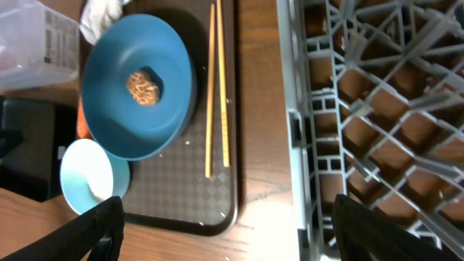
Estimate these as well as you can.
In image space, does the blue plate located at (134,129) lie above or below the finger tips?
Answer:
above
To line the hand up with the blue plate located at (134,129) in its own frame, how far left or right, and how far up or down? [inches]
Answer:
left by 6.1 inches, down by 3.4 inches
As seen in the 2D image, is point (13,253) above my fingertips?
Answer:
no
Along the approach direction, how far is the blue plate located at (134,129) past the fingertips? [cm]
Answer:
27.3 centimetres
